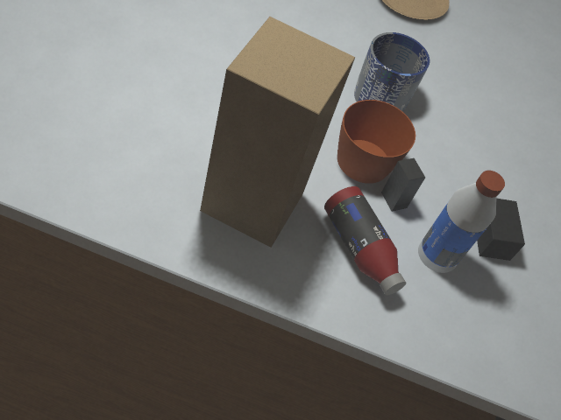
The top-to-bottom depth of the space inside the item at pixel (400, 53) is 9.3 cm.
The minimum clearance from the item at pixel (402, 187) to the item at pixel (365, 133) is 0.6 cm.
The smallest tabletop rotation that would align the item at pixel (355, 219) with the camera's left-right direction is 64 degrees.
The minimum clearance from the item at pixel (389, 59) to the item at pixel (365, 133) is 4.2 cm.
